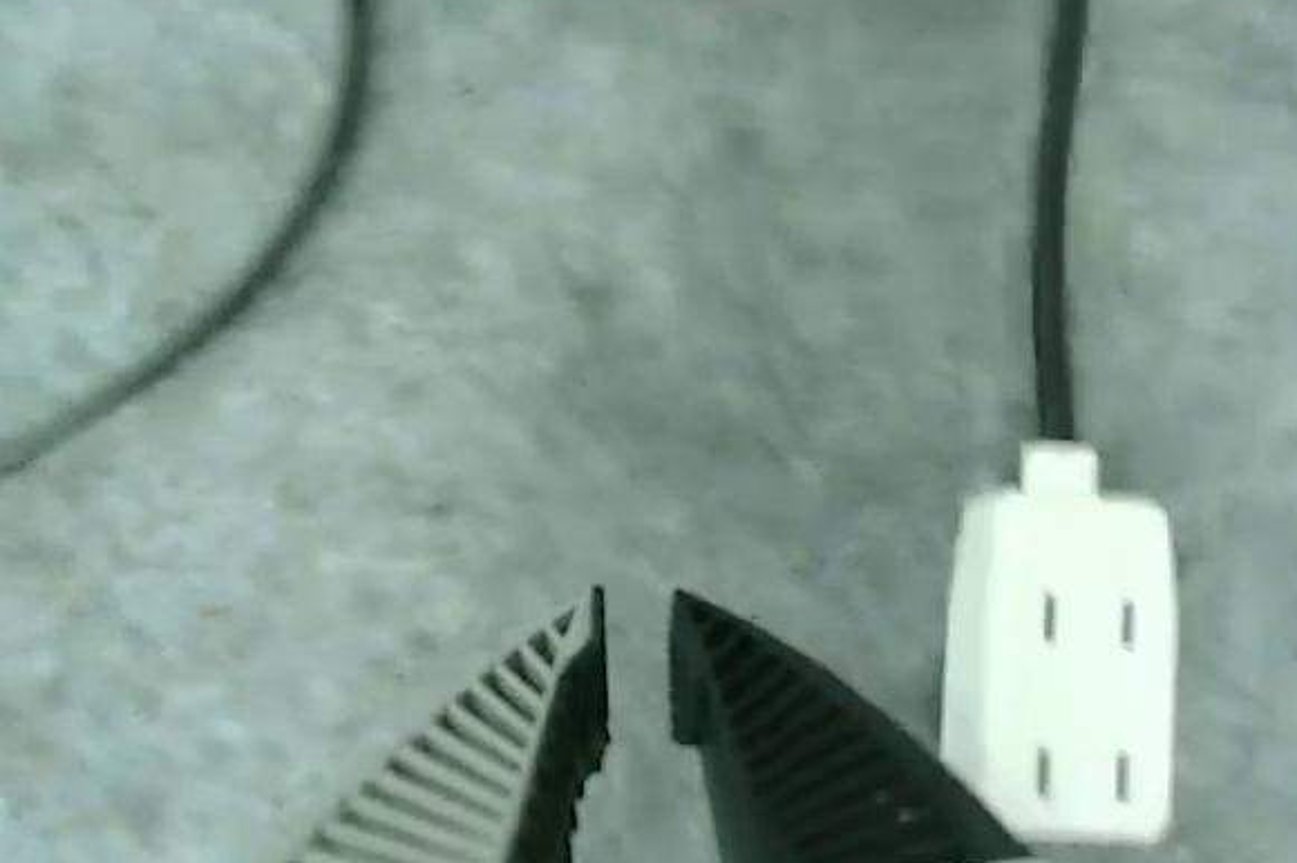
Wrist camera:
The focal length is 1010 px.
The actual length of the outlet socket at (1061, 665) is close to 6cm.
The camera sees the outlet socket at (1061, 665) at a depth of 15cm.
